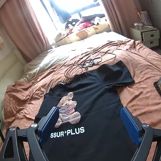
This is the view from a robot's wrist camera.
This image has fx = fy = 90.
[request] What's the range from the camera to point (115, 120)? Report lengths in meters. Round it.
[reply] 0.32 m
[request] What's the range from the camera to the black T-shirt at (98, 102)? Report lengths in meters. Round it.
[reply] 0.44 m
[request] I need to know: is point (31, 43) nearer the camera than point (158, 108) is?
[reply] nope
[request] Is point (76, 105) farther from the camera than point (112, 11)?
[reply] nope
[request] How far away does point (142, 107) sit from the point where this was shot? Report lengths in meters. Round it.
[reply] 0.30 m
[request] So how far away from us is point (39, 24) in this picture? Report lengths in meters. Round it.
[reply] 1.27 m
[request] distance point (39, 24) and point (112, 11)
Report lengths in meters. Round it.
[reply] 1.29 m
